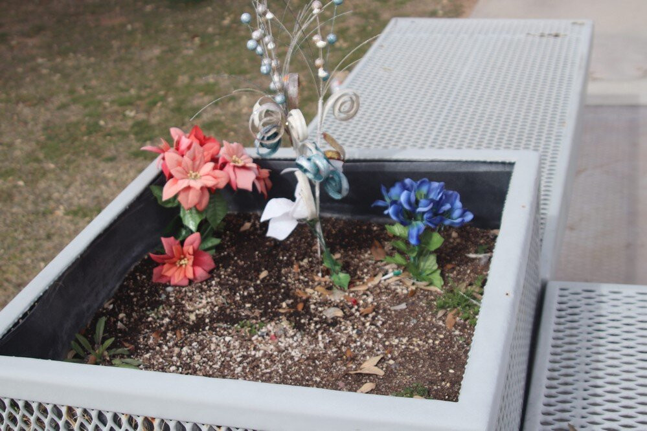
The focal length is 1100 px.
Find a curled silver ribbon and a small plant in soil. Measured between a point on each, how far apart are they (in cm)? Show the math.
Curled silver ribbon: pixel (267, 126), depth ≈ 190.0 cm
Small plant in soil: pixel (417, 221), depth ≈ 198.1 cm
Difference across the image ≈ 31.3 cm
Depth difference = 198.1 - 190.0 = 8.1 cm
Total distance = √(difference across the image² + depth difference²) = √(31.3² + 8.1²) = 32.3 cm
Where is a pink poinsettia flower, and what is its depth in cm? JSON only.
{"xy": [185, 145], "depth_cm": 207.3}
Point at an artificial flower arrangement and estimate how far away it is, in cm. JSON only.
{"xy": [198, 199], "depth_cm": 204.5}
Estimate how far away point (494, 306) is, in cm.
164.7
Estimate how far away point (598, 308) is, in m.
2.000
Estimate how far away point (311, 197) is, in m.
1.975
